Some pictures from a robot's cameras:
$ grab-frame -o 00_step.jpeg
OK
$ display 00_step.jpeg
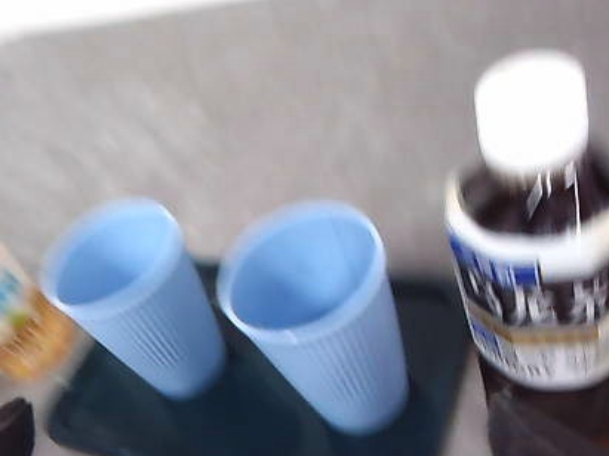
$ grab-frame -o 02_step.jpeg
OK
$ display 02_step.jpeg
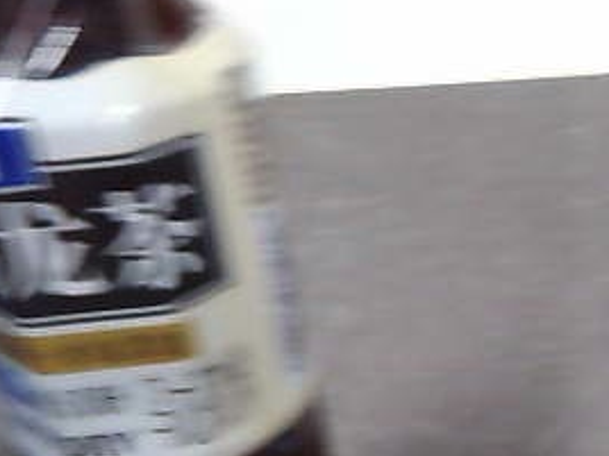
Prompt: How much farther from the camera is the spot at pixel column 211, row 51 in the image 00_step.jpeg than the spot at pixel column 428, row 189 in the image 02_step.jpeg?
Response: 18.5 cm

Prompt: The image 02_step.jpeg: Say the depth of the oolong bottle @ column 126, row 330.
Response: 18.1 cm

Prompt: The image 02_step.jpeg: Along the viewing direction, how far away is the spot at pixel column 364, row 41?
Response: 67.2 cm

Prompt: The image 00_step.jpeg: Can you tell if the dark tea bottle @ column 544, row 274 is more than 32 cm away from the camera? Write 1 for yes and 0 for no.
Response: 0

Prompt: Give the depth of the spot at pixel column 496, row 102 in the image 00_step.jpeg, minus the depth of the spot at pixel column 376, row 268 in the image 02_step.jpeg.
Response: -25.1 cm

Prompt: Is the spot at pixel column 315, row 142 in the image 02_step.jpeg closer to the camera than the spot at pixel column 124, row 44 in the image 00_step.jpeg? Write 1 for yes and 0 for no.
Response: 1

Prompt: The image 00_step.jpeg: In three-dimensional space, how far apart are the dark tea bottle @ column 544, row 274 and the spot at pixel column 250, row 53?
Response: 52.6 cm

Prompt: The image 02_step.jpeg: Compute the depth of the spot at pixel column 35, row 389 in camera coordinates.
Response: 19.0 cm

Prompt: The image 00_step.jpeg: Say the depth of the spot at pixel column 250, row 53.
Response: 68.4 cm

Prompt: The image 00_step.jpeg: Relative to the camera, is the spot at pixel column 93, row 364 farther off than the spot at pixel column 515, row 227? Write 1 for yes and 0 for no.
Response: 1

